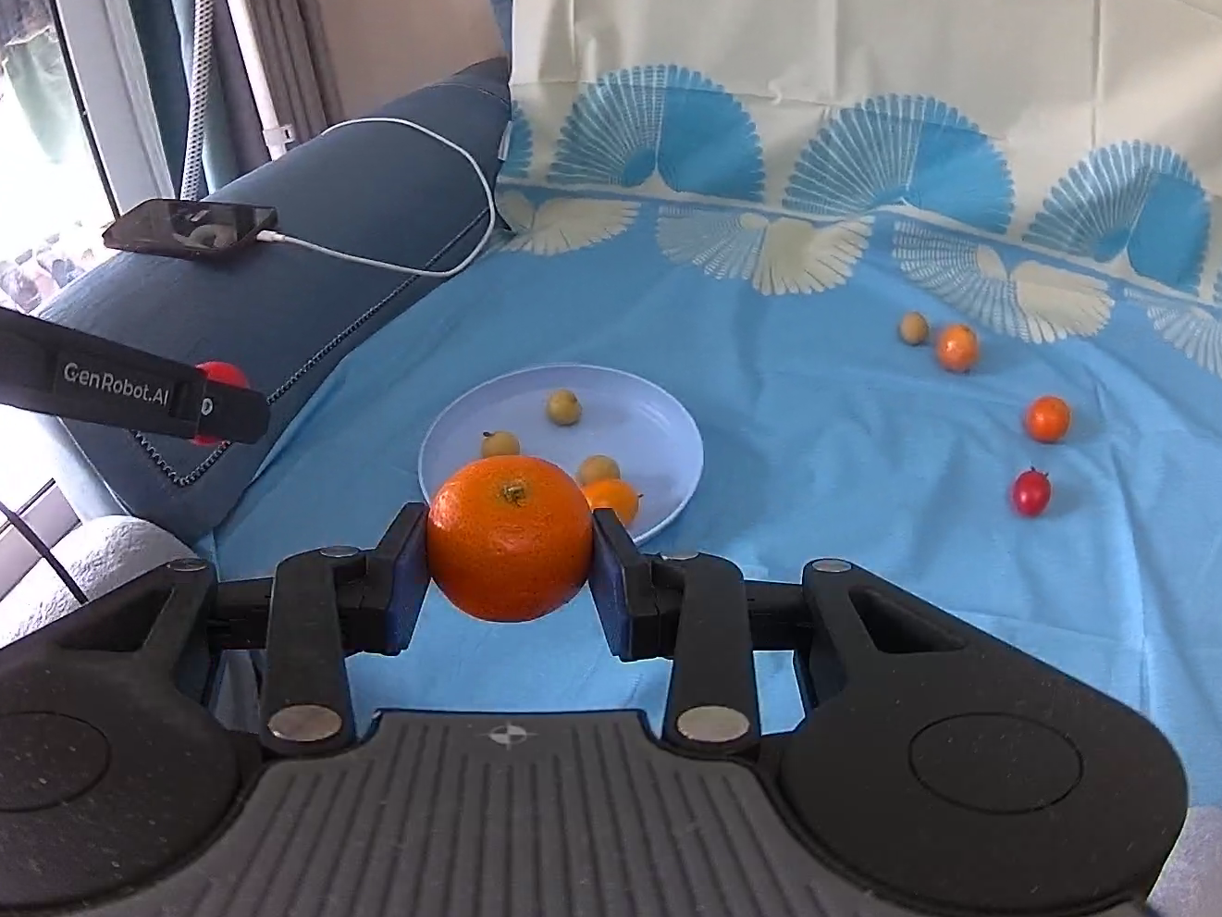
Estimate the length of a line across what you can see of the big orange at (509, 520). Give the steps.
True size ≈ 3.1 cm
Edge pixels: (509, 455), (509, 621)
Apparent size = 621 - 455 = 166 px
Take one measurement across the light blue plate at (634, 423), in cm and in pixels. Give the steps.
True size ≈ 19.5 cm
Edge pixels: (436, 419), (701, 471)
Apparent size = sqrt((701 - 436)^2 + (471 - 419)^2) = 270 px
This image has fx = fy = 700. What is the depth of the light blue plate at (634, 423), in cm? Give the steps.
Depth = focal length * true size / apparent size = 700 * 19.5 / 270 = 50.6 cm
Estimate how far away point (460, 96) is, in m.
0.822
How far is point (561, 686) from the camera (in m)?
0.346
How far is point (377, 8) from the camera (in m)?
1.068
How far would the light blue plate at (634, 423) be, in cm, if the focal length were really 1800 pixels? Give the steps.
Depth = focal length * true size / apparent size = 1800 * 19.5 / 270 = 130.0 cm
